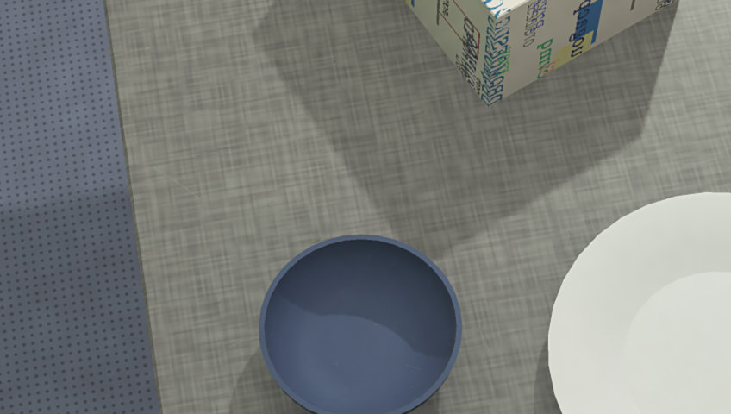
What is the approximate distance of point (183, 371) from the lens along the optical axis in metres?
0.928

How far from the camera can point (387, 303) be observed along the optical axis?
94.0 cm

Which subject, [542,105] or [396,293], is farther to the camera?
[542,105]

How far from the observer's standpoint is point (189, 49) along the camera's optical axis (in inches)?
40.27

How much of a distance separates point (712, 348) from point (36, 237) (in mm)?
1164

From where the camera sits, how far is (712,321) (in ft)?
3.059

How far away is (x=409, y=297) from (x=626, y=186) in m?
0.144

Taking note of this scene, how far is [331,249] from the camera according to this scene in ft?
3.054

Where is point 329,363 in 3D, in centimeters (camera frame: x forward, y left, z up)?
(92.5, 1.9, -8.5)

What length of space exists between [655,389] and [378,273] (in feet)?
0.531

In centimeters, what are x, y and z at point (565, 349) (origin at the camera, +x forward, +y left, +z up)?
(91.3, -10.7, -7.6)

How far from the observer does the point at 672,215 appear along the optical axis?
94.9 cm

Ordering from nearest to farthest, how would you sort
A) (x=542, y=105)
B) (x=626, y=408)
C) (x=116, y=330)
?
1. (x=626, y=408)
2. (x=542, y=105)
3. (x=116, y=330)

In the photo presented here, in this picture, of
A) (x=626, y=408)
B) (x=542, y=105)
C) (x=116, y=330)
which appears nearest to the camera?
(x=626, y=408)

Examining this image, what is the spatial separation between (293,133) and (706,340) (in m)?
0.263

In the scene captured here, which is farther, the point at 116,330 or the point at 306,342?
the point at 116,330

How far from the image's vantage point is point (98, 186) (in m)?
1.973

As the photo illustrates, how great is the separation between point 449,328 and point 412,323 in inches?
1.06

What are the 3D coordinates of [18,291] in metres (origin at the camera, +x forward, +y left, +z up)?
(1.914, 0.388, -0.095)

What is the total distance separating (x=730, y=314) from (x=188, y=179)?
0.314 m

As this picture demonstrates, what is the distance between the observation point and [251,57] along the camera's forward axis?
1020mm

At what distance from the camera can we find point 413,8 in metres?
1.028
